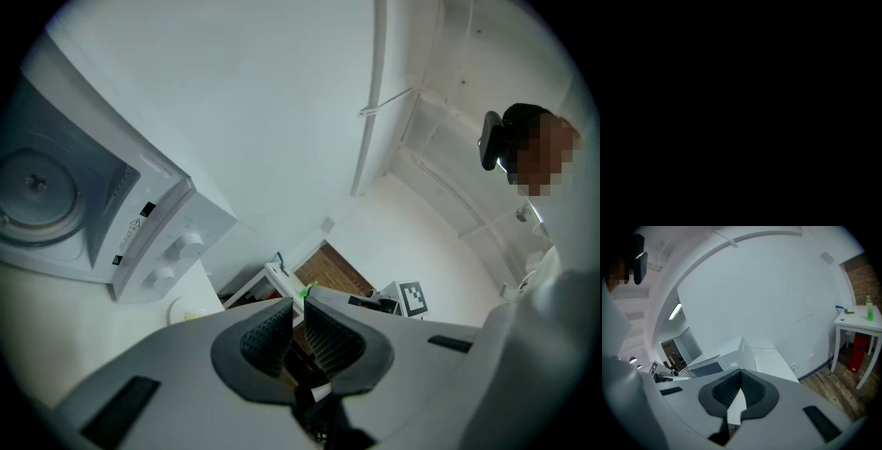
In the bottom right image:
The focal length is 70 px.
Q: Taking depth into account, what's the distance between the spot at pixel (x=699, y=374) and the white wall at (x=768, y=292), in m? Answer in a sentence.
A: The segment joining the spot at pixel (x=699, y=374) and the white wall at (x=768, y=292) has a length of 0.96 metres.
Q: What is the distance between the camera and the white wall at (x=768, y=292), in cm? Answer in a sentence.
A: The white wall at (x=768, y=292) has a depth from the camera of 54 centimetres.
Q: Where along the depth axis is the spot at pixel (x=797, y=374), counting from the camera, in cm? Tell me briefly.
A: The depth of the spot at pixel (x=797, y=374) is 70 centimetres.
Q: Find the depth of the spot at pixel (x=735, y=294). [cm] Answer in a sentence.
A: The distance from the camera to the spot at pixel (x=735, y=294) is 59 centimetres.
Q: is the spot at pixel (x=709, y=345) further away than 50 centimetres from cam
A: yes
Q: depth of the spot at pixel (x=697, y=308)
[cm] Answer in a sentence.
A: The distance between the lens and the spot at pixel (x=697, y=308) is 69 centimetres.
